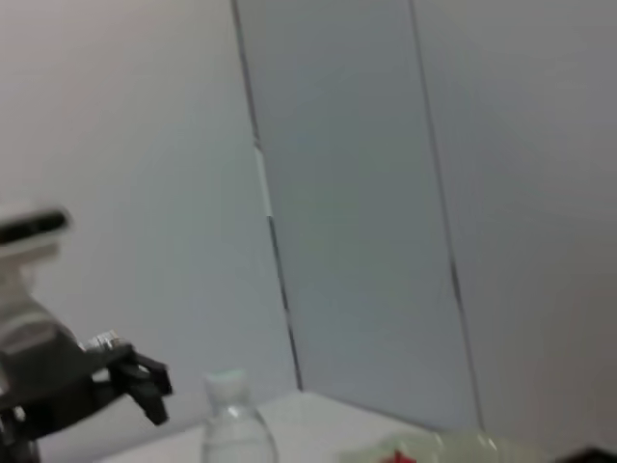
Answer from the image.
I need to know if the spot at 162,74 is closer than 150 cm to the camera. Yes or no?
Yes.
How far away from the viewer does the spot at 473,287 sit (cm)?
63.1 cm.
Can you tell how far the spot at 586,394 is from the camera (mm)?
540 mm.
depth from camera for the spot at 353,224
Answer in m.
0.793 m.
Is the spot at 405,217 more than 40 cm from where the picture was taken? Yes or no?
Yes.
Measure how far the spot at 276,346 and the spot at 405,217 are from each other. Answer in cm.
38.7 cm.
